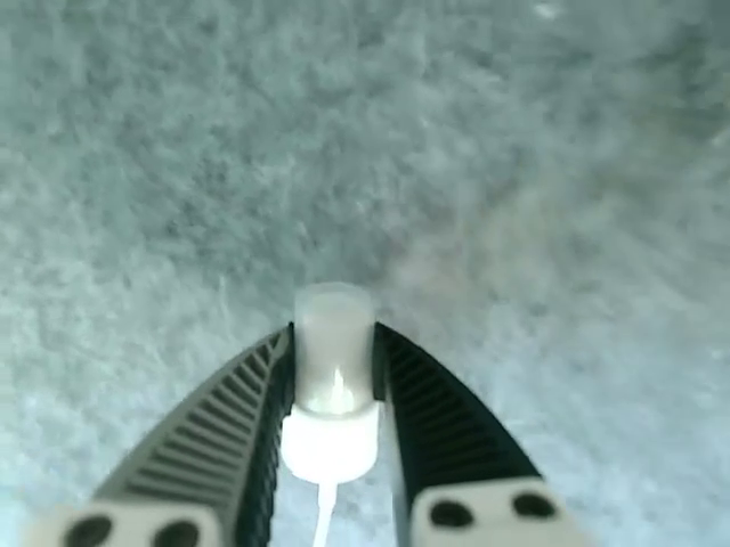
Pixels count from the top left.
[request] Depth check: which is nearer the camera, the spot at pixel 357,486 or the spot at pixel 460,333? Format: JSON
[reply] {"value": "spot at pixel 460,333"}
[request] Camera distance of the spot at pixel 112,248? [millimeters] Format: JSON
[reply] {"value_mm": 141}
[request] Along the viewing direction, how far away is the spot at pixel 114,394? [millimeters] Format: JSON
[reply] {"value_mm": 162}
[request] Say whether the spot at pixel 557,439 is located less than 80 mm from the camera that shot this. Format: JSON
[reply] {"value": false}
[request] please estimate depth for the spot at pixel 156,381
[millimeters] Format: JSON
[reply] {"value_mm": 159}
